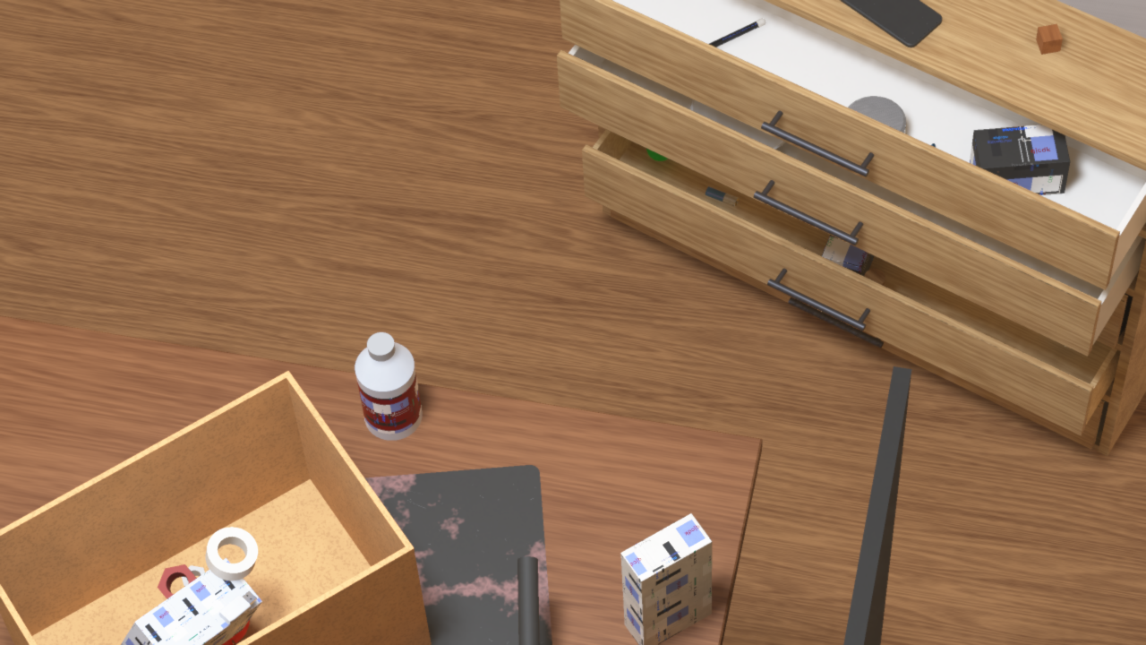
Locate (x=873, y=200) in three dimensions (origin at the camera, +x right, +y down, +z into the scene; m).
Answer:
(0.404, -0.164, 3.825)

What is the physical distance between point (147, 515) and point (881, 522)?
791 millimetres

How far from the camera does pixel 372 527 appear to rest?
119.35 inches

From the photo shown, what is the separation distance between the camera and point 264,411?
3063 mm

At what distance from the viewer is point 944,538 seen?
13.666 ft

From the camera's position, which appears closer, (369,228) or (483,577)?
(483,577)

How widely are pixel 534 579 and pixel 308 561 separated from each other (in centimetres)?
29.6

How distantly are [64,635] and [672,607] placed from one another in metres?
0.671

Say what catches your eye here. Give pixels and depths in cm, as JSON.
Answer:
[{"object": "box", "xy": [667, 581], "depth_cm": 298.6}, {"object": "bottle", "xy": [389, 388], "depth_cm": 315.7}]

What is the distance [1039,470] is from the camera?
4.221 metres

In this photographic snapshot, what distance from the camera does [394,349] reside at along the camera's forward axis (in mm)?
3142

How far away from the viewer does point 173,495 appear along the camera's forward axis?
121.32 inches

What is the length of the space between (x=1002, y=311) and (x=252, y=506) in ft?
3.835

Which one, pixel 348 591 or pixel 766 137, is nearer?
pixel 348 591

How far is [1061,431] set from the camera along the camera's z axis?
422.6 centimetres

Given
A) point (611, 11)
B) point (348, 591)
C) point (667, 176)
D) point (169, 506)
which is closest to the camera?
point (348, 591)

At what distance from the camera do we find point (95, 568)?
3098mm

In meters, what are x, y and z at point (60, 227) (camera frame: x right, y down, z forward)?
(-0.816, -0.150, 4.534)
